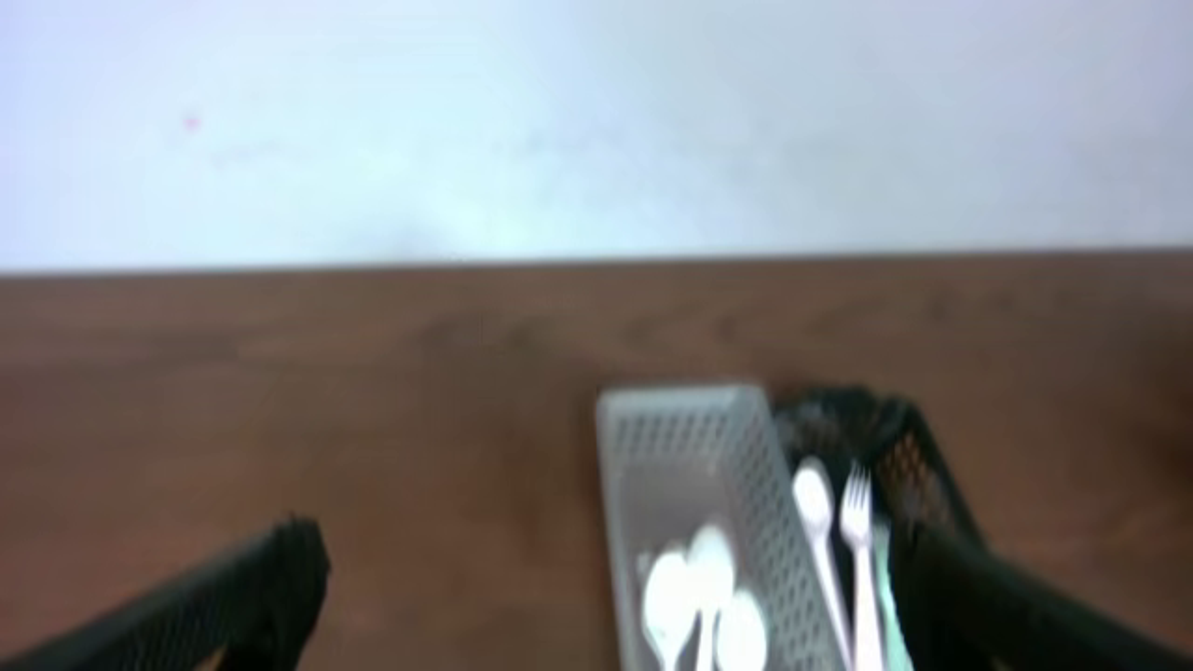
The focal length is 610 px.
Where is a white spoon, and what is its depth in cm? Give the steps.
Location: (668, 604)
Endpoints: (644, 609), (696, 609)
Apparent size = 696 - 644 = 52 px
True size ≈ 3.8 cm
Depth = focal length · true size / apparent size = 610 · 3.8 / 52 = 44.6 cm
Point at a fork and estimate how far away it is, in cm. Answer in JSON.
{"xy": [854, 502], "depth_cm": 48.9}
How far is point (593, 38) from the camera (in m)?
0.456
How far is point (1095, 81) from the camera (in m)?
0.530
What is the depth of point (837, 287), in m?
0.649
